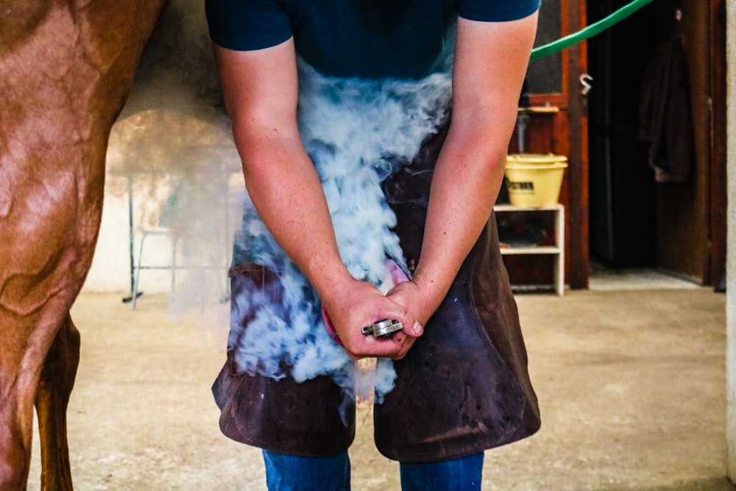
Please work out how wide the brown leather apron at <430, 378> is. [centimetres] 47.4
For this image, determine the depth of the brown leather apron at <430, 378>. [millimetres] 1861
